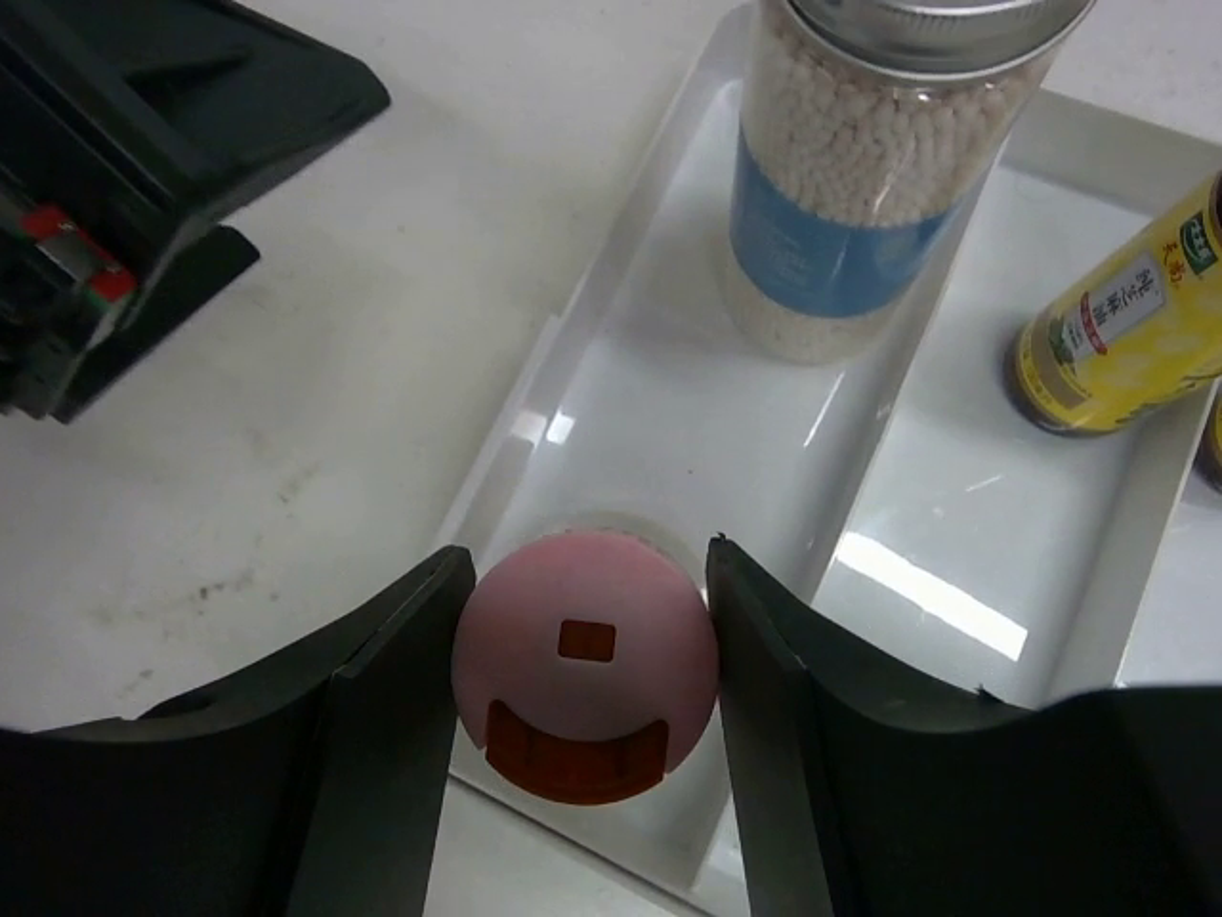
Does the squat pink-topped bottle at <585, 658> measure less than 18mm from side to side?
No
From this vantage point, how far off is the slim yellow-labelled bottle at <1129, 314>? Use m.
About 0.184m
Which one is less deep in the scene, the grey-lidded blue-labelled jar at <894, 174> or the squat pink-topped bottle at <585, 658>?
The squat pink-topped bottle
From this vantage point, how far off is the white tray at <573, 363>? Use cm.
About 26.1cm
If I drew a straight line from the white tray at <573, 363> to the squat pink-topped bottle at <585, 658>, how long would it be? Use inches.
About 6.0in
